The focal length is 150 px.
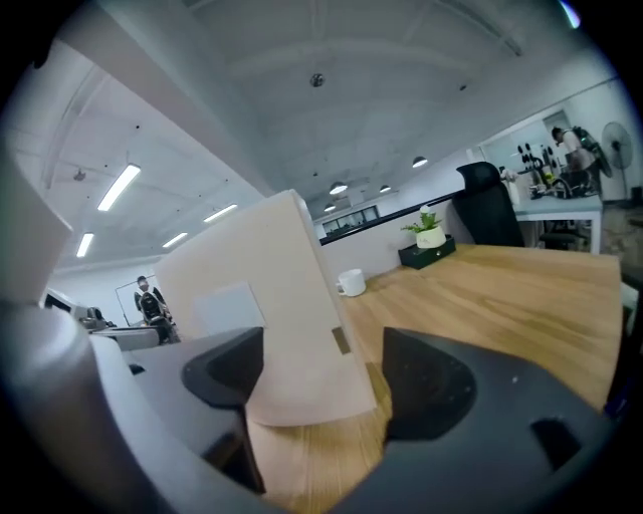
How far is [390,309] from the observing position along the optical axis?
409mm

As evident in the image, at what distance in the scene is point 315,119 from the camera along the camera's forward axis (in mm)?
2630

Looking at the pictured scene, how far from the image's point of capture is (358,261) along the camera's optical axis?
705mm

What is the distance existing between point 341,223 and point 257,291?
271.26 inches

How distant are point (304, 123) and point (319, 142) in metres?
0.80

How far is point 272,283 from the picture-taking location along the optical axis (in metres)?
0.13

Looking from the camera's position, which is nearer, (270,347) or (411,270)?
(270,347)

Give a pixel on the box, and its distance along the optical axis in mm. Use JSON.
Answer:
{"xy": [262, 302], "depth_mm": 136}

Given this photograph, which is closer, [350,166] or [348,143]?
[348,143]

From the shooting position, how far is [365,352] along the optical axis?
0.954 ft

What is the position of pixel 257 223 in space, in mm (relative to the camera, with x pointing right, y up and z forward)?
(-57, 27, 129)

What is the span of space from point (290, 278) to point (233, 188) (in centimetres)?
542.5

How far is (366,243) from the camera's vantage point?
70.0 cm

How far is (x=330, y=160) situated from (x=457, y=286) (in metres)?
5.01

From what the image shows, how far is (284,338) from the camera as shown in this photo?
0.458ft

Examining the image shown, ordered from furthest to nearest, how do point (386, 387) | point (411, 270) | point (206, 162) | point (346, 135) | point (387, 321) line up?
point (346, 135), point (206, 162), point (411, 270), point (387, 321), point (386, 387)

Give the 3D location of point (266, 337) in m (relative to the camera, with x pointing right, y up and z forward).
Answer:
(-0.057, -0.088, 0.140)

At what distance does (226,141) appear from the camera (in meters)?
1.06
